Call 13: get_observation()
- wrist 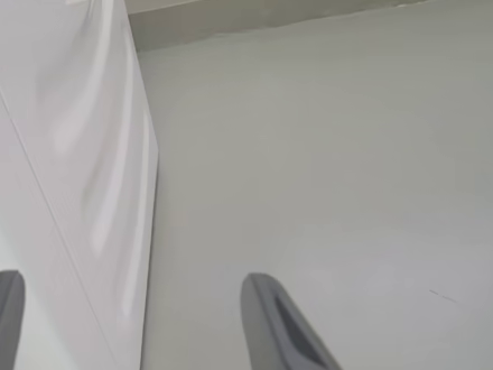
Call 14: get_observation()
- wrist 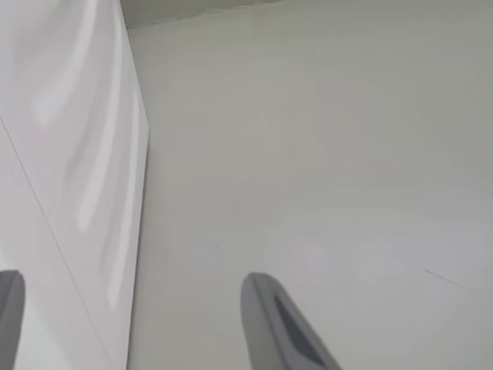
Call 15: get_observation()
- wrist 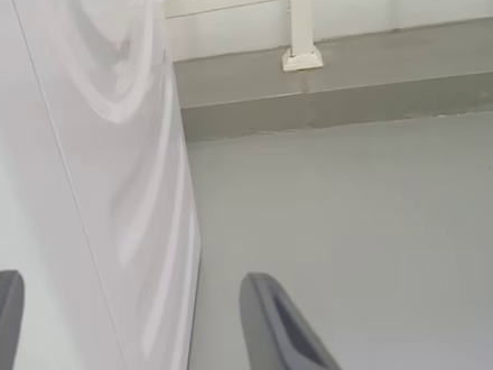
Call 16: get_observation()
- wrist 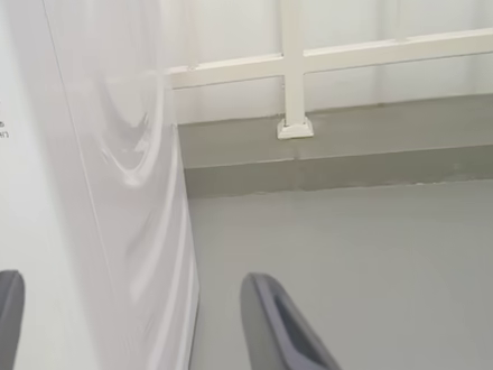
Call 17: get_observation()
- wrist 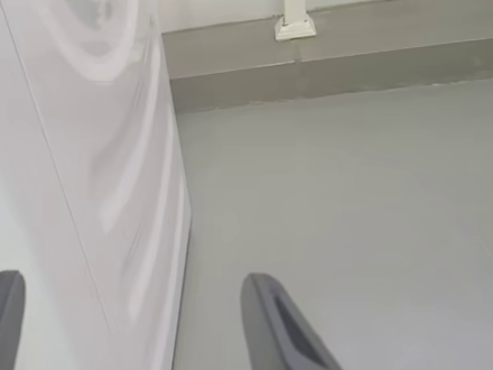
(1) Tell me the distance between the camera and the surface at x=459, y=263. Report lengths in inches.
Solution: about 26 inches
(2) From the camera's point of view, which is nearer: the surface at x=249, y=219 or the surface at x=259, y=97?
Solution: the surface at x=249, y=219
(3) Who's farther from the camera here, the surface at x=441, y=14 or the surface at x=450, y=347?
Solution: the surface at x=441, y=14
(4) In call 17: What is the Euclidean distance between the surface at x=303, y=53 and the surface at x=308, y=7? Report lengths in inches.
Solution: about 8 inches
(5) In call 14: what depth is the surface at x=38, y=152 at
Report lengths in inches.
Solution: about 12 inches
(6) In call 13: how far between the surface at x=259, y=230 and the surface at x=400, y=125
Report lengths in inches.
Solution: about 9 inches
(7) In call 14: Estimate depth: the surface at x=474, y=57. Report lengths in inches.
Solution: about 30 inches
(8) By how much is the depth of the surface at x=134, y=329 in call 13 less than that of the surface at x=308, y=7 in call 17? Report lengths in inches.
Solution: 27 inches
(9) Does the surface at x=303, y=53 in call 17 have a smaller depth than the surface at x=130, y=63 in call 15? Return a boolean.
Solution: false
